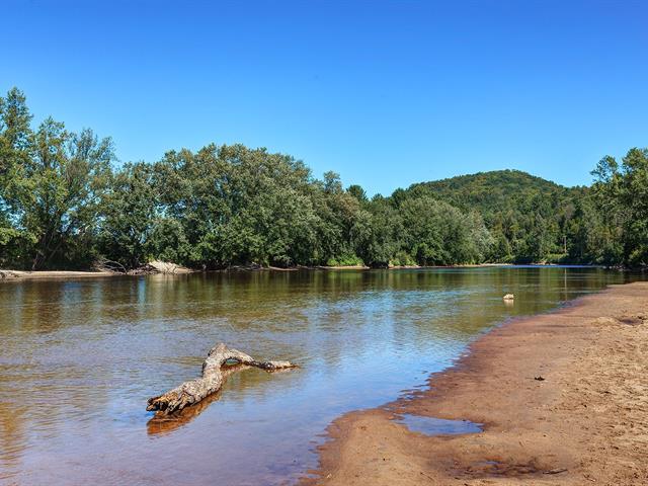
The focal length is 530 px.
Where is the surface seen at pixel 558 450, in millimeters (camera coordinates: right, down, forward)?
(3415, 3017, 7723)

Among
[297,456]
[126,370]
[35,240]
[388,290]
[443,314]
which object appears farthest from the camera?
[35,240]

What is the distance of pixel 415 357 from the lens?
15.8 metres

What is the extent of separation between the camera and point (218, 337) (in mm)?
19359

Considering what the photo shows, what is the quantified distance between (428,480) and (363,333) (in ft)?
44.7

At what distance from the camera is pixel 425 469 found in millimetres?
7211

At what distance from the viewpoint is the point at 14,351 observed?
16312 mm

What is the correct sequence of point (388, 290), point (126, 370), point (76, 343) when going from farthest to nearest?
point (388, 290) > point (76, 343) > point (126, 370)

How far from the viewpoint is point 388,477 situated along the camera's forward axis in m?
6.89

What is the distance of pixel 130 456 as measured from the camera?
801 centimetres

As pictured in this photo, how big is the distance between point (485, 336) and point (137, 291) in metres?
30.5

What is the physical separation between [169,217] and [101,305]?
45.1 m

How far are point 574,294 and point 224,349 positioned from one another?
32270mm

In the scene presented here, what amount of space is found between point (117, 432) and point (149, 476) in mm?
2176

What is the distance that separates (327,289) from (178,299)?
1399 centimetres

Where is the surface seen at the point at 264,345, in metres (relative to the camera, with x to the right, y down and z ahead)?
(-1.99, 3.45, 17.80)

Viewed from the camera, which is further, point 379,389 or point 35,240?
point 35,240

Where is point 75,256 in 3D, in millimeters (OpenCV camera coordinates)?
(-33650, 1850, 71750)

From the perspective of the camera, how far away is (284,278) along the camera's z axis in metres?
60.7

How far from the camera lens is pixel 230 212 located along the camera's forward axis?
255 ft

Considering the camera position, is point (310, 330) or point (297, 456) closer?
point (297, 456)

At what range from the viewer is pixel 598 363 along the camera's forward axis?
1341 cm

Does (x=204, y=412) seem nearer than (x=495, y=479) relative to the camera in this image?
No
